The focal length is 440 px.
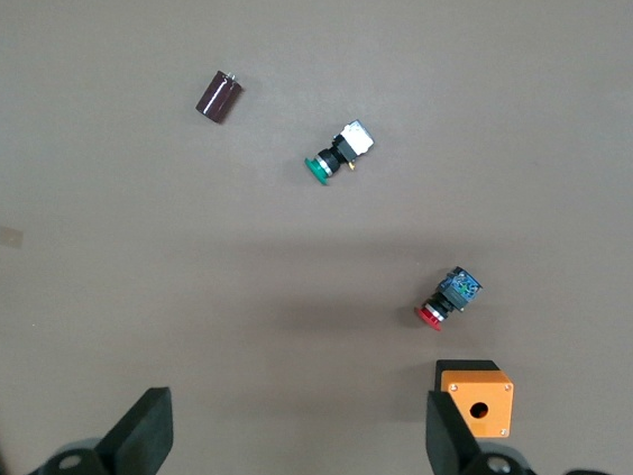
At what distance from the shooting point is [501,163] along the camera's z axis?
516 millimetres

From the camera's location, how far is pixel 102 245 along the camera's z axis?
1.795 feet

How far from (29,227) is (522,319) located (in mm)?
632

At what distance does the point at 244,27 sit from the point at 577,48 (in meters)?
0.386

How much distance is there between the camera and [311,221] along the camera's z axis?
53.5 centimetres

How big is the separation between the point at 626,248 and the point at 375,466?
1.434 feet

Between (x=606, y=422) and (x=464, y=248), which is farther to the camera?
(x=606, y=422)

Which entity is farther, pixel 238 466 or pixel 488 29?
pixel 238 466

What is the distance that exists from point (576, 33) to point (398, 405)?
1.660 feet

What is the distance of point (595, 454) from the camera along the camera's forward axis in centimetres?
57.8

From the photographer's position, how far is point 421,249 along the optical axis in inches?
21.13

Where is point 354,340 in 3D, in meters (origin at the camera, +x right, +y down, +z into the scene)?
(0.049, 0.134, 0.560)

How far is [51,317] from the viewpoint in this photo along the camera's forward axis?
0.565 m

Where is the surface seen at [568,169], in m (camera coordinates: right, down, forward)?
(0.306, -0.083, 0.515)

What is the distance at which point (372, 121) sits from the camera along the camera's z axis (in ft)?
1.680

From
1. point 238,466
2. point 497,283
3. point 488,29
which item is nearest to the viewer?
point 488,29

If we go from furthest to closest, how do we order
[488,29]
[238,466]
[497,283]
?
[238,466] > [497,283] > [488,29]

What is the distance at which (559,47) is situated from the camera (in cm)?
49.2

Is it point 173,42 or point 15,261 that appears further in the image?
point 15,261

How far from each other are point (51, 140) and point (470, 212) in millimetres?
513

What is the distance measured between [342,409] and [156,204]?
357mm

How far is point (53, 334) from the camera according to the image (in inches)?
22.40

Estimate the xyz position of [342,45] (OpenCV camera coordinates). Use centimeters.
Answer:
(3.1, -22.0, 49.8)
